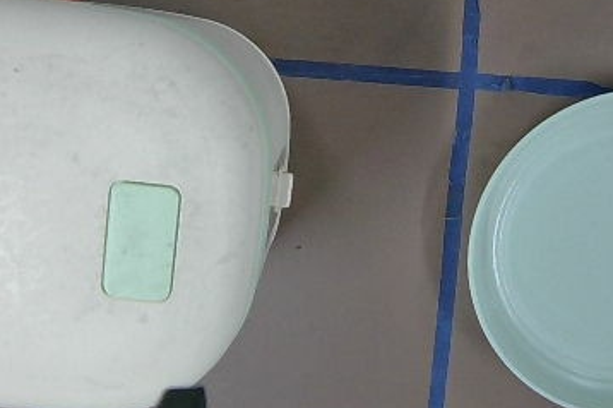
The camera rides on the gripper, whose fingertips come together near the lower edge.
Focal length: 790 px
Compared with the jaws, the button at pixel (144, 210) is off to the left.
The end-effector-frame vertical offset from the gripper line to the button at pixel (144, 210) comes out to 1.0 cm up.
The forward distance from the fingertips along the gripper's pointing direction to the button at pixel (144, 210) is 13.6 cm.
